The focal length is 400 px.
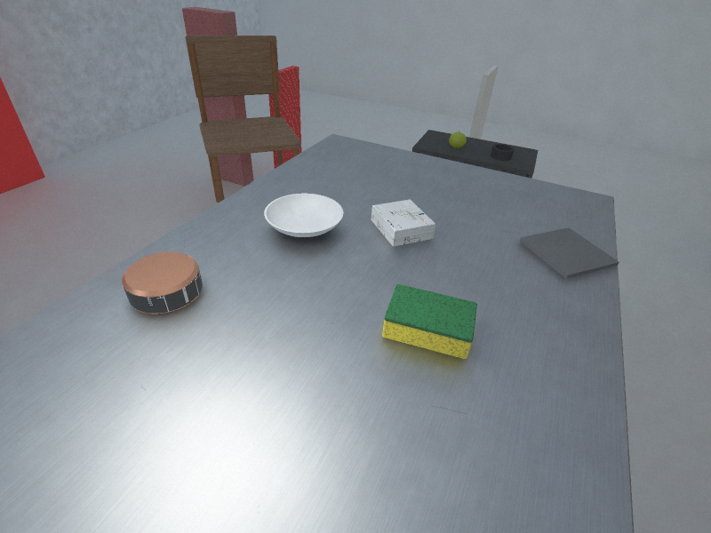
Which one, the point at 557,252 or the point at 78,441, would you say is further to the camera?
the point at 557,252

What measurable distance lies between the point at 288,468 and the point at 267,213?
0.389 metres

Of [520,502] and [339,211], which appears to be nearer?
[520,502]

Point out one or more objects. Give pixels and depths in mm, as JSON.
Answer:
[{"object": "can", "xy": [163, 282], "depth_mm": 466}, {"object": "tile", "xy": [568, 252], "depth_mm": 609}, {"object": "box", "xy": [403, 222], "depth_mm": 612}, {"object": "bowl", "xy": [303, 214], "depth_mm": 665}]

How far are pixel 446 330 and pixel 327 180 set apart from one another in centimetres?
44.3

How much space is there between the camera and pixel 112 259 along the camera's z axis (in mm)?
1887

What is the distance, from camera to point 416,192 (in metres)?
0.757

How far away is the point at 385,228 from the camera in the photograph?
62.2 cm

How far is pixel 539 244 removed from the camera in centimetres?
62.3

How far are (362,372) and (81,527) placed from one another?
0.843 feet

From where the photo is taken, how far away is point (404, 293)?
475 mm

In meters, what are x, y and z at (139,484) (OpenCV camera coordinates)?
(-0.173, 0.175, 0.325)

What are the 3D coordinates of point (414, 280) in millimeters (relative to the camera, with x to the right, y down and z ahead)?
(80, 19, 549)

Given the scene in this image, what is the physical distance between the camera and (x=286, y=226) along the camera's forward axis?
63.2 centimetres

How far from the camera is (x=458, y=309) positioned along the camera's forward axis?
1.503 ft

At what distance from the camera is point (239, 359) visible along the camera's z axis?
0.429 m

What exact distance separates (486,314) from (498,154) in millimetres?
1682

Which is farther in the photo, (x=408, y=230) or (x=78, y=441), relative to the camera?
(x=408, y=230)
